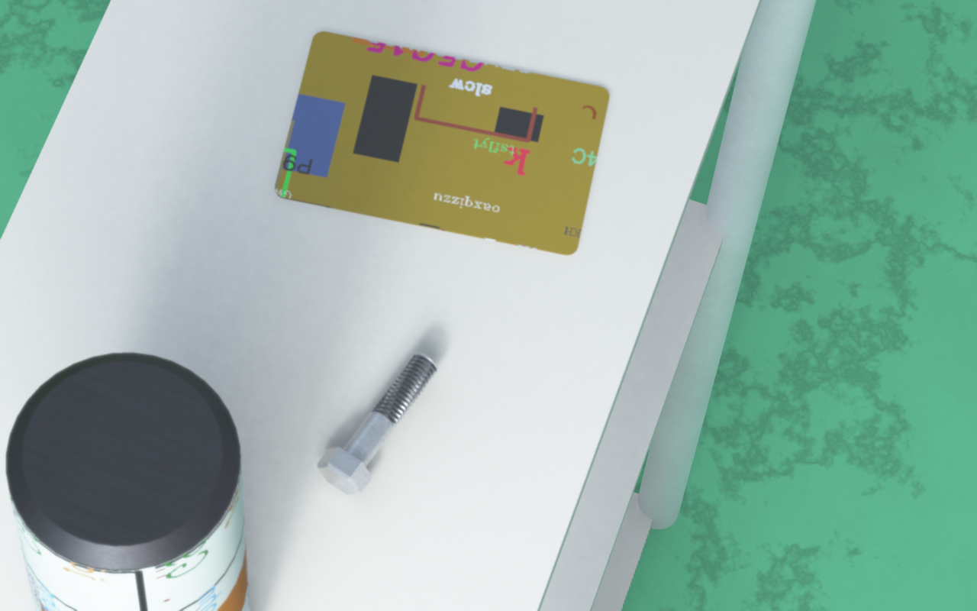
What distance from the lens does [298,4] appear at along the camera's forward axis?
37.86 inches

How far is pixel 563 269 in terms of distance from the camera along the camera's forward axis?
930 mm

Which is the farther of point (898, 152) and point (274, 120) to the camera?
point (898, 152)

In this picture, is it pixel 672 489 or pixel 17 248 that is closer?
pixel 17 248

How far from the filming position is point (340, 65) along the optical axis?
37.52 inches

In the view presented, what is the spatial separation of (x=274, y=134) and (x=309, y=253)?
39 millimetres

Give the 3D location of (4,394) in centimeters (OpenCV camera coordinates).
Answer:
(-13.0, 2.4, 90.7)

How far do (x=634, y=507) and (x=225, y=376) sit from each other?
25.42 inches

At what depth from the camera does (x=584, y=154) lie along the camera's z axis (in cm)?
94.5

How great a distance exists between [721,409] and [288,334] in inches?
26.60

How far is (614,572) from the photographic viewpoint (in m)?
1.52

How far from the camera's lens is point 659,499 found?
1513 mm

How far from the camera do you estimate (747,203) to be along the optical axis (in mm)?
1243

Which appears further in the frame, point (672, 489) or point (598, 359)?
point (672, 489)

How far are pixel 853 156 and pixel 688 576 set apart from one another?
0.23m

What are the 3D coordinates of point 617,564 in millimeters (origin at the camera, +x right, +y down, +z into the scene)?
(58, 117, 1527)

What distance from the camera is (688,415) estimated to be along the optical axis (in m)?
1.43
